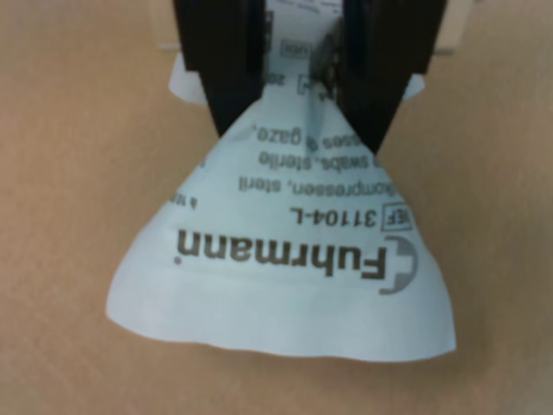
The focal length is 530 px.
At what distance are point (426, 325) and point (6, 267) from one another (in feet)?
0.333

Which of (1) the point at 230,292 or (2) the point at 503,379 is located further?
(2) the point at 503,379

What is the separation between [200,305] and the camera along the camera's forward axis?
95 mm

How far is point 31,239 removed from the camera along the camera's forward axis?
0.448 feet

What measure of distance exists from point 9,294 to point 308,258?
81 mm

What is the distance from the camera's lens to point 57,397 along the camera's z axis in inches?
4.82

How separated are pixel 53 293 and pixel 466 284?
10.1cm

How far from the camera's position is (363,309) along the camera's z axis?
9.5 centimetres

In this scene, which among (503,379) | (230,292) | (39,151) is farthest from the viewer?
(39,151)

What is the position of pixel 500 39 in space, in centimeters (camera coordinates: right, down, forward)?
(6.6, -5.0, 16.1)

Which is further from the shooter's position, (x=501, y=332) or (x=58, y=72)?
(x=58, y=72)

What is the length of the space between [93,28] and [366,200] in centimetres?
10.9

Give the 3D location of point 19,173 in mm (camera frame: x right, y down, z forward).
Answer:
(-69, -9, 143)

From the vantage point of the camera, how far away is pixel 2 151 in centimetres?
14.6

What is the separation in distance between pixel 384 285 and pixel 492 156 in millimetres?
70

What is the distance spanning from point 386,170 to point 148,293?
7.6 centimetres

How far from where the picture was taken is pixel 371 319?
3.72 inches

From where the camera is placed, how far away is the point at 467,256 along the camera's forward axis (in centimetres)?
13.6

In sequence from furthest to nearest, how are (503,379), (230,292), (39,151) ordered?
(39,151), (503,379), (230,292)

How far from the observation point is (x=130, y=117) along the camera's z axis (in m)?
0.150

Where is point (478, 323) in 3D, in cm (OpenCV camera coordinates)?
(4.8, 2.8, 12.9)

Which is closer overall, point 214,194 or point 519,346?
point 214,194

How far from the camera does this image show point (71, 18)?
16.2cm
